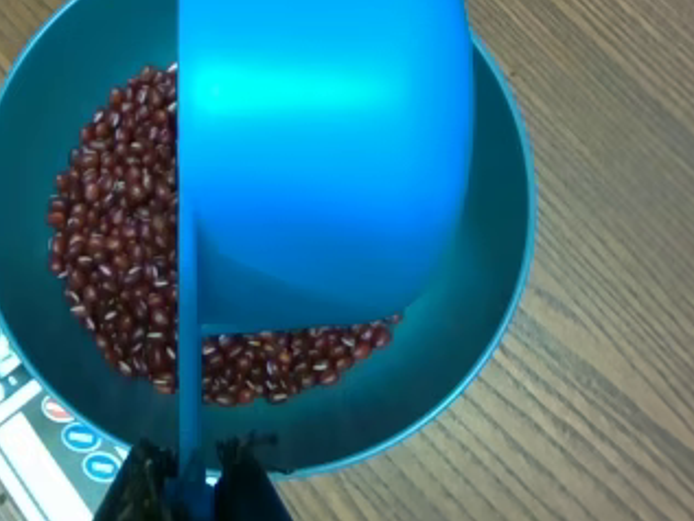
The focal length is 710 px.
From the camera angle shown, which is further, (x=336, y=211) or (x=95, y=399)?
(x=95, y=399)

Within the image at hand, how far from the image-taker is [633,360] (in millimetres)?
326

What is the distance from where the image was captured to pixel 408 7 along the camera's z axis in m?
0.105

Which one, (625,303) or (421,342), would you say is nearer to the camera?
(421,342)

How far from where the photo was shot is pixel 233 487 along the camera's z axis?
7.7cm

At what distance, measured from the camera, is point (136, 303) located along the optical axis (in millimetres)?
241

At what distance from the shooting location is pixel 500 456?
31.3 centimetres

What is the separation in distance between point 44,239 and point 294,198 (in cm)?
15.9

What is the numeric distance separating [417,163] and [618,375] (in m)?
0.247

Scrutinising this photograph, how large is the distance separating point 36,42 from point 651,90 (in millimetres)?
269

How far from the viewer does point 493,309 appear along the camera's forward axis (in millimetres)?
221

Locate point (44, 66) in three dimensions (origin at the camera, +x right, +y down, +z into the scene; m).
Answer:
(-0.098, -0.063, 0.215)

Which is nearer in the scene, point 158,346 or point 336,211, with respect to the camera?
point 336,211

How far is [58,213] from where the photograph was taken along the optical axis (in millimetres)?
235

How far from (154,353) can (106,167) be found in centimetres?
7.0

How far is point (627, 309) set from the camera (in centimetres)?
32.9

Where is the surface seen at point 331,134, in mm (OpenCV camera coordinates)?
(-2, -18, 101)

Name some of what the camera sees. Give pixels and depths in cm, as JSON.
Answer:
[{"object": "small blue scoop", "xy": [318, 95], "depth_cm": 9.9}]
